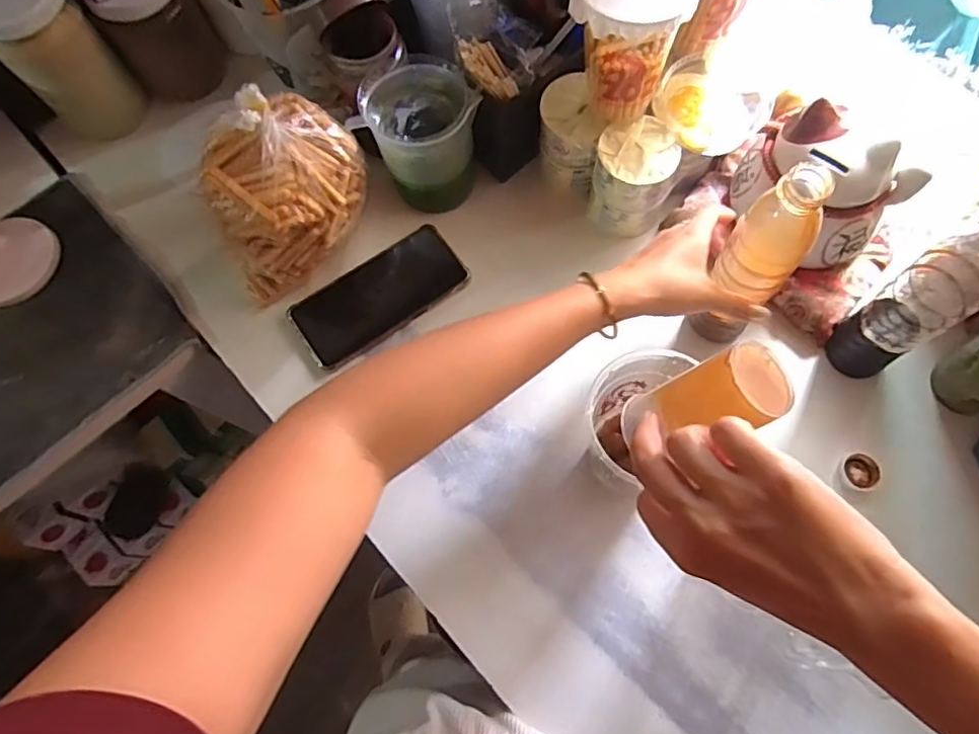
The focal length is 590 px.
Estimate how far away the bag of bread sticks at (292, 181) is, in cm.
52.7
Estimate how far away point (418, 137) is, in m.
0.530
